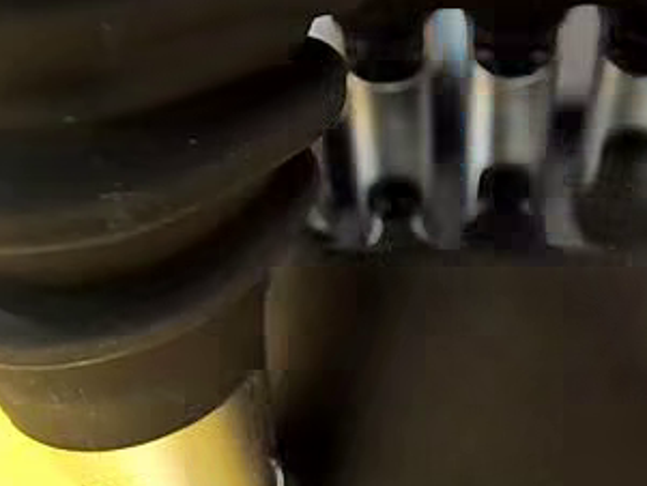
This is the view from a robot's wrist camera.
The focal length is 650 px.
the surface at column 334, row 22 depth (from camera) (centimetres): 10
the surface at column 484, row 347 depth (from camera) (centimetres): 11
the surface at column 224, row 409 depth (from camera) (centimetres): 7
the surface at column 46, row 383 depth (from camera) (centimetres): 6
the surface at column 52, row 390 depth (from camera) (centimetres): 6
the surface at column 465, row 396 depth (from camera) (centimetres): 11
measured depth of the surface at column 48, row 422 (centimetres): 7
